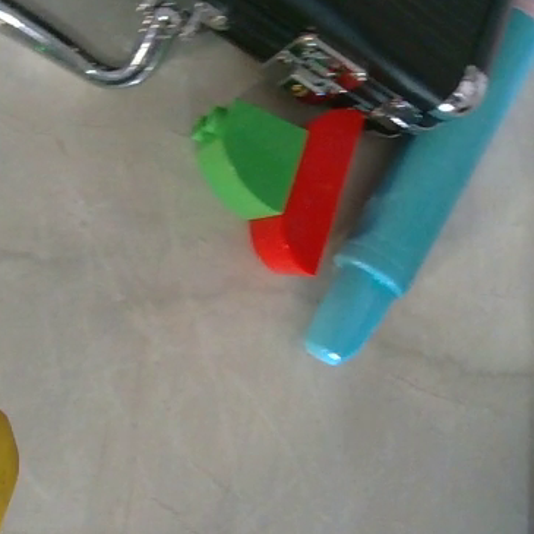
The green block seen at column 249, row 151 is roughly 3.6 centimetres across.
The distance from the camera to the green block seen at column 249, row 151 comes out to 19.3 centimetres.
